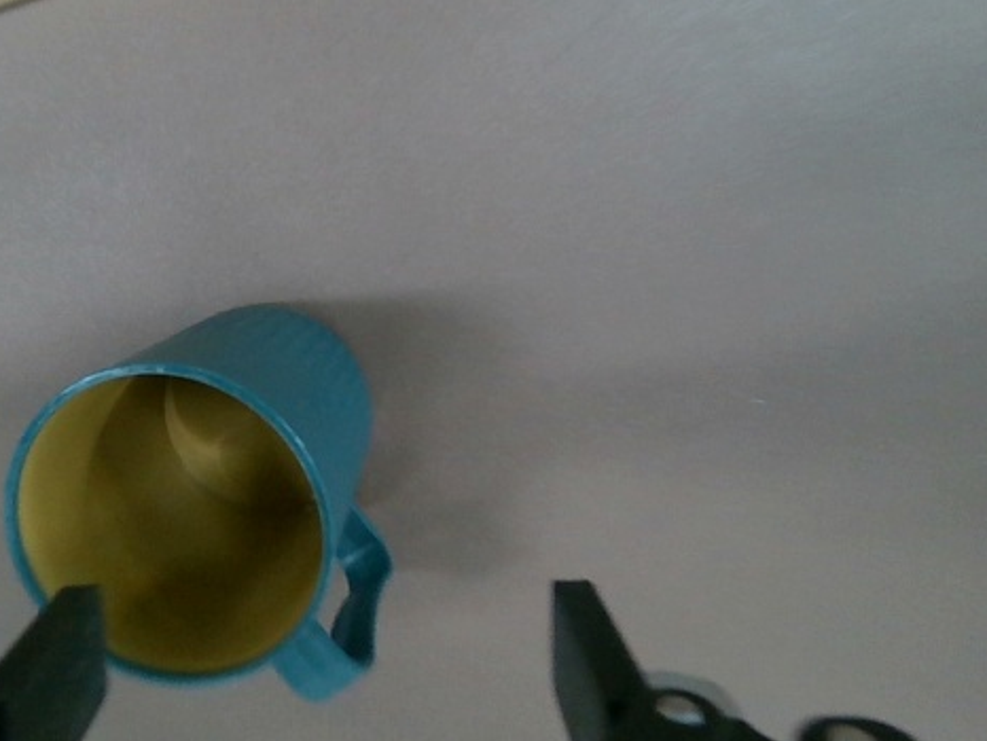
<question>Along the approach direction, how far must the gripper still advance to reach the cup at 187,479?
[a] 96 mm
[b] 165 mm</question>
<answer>[a]</answer>
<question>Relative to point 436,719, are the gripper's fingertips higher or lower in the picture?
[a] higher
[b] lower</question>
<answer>[a]</answer>
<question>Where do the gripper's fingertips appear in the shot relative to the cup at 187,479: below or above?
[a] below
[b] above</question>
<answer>[a]</answer>
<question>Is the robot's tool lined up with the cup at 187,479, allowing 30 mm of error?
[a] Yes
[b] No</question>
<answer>[b]</answer>
